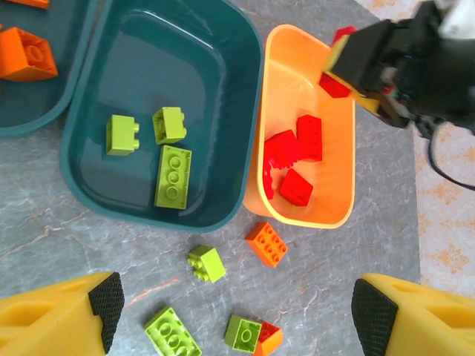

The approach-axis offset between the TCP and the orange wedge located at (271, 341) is 15 cm.
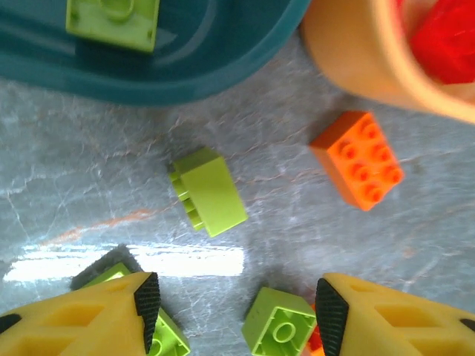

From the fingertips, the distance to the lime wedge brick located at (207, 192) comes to 4 cm.
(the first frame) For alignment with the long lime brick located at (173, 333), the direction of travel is left.
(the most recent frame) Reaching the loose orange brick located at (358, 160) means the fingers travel 7 cm right, 1 cm up and 8 cm forward.
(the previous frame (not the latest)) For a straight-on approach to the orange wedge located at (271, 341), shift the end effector 4 cm right and 24 cm down.
